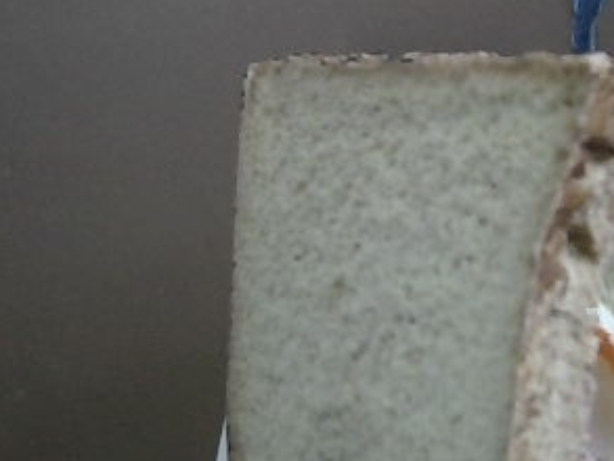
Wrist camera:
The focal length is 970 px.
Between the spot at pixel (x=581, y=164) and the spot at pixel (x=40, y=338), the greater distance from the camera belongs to the spot at pixel (x=40, y=338).
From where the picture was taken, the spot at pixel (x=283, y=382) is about 13.4 centimeters away.
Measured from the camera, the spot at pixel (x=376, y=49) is 29.3 centimeters away.
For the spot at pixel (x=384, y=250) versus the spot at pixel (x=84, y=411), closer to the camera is the spot at pixel (x=384, y=250).
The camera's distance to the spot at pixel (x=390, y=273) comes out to 11.7 centimeters.
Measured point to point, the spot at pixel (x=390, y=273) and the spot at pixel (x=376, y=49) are 18.7 centimeters apart.
